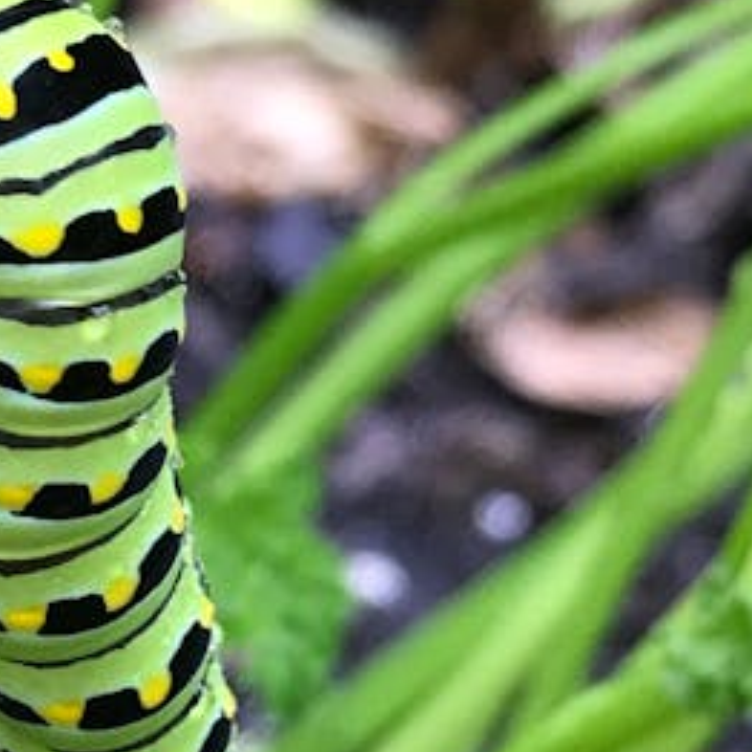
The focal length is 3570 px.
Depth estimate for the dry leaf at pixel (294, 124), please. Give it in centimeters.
27.7 cm
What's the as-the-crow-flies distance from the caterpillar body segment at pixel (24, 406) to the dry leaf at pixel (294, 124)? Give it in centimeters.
15.4 cm
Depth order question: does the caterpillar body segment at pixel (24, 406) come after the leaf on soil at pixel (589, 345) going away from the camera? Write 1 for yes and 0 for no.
0
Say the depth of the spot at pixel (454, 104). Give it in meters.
0.283 m
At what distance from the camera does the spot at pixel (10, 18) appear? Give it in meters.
0.122 m
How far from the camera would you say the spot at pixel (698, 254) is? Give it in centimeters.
27.1 cm
